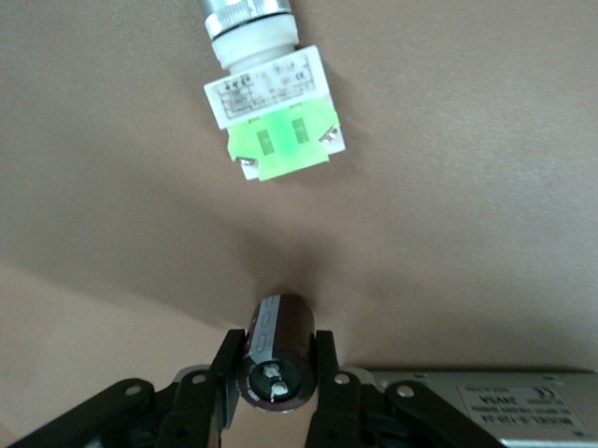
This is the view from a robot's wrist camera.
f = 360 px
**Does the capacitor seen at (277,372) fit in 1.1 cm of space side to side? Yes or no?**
no

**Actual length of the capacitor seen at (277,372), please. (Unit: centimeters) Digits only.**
4.7

